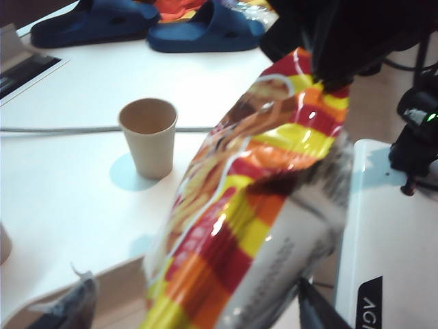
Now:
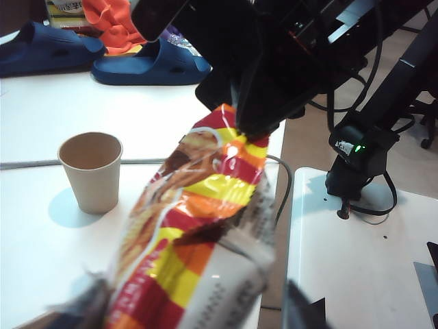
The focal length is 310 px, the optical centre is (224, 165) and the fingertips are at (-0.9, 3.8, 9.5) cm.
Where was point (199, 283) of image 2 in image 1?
[269, 235]
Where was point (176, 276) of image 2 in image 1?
[246, 224]
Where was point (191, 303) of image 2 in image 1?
[260, 254]
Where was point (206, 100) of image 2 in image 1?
[271, 51]
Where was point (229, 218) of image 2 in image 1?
[303, 171]
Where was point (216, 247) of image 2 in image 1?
[287, 200]
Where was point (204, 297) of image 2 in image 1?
[274, 249]
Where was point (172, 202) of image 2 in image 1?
[239, 151]
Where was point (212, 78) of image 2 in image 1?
[279, 26]
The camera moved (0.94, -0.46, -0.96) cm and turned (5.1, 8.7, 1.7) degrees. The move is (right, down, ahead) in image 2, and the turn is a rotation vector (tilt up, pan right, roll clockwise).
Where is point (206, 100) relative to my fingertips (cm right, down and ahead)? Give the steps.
In image 1: (271, 51)
Lens distortion: too large to triangulate
Estimated depth ≈ 21.9 cm
Right of the camera = (x - centre x) × depth / focal length = (206 - 224) × 21.9 / 310 = -1.3 cm
Down from the camera = (y - centre y) × depth / focal length = (100 - 165) × 21.9 / 310 = -4.6 cm
Offset = (right, down, depth) - fingertips = (-1.3, -4.6, 21.9) - (-0.9, 3.8, 9.5) = (-0.4, -8.4, 12.4) cm
Would the fingertips close on that exact spot? no
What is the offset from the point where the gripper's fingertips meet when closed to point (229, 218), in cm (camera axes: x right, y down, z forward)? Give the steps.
In image 1: (303, 171)
Lens distortion: small
Without the rotation = (303, 171) rotated by (-5.1, -8.7, -1.7) degrees = (255, 197)
Disparity in x = 255 - 229 = 26 px
Pixels from centre = 255 - 224 = 31 px
Depth = (focal length × move right - pixels from centre × move ahead) / disparity = (310 × 0.94 - 31 × (-0.96)) / 26 = (291.4 - (-29.76)) / 26 = 321.16 / 26 = 12.4 cm
Right of the camera = (x - centre x) × depth / focal length = (229 - 224) × 12.4 / 310 = 0.2 cm
Down from the camera = (y - centre y) × depth / focal length = (218 - 165) × 12.4 / 310 = 2.1 cm
Offset = (right, down, depth) - fingertips = (0.2, 2.1, 12.4) - (-0.9, 3.8, 9.5) = (1.1, -1.7, 2.9) cm
Would the fingertips close on that exact spot? no
